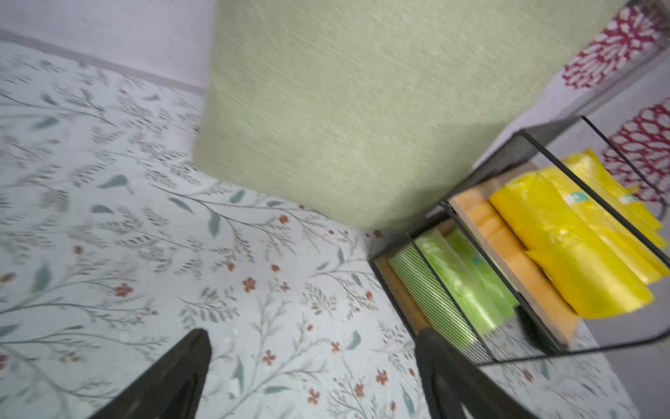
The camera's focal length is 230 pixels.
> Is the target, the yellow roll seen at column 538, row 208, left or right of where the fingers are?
right
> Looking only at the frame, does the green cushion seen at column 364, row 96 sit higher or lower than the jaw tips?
higher
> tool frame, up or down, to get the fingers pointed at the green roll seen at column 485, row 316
down
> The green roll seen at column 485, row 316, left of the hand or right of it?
right
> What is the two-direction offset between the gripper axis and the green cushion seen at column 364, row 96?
right: 1.6 inches, up: 3.0 inches
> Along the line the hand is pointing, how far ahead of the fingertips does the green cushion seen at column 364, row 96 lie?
6.8 inches
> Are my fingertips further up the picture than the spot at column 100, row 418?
yes
